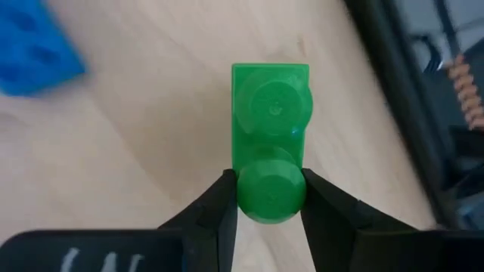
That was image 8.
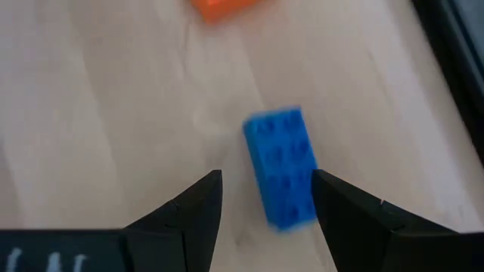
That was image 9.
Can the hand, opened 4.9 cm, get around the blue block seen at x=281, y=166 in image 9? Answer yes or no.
Yes.
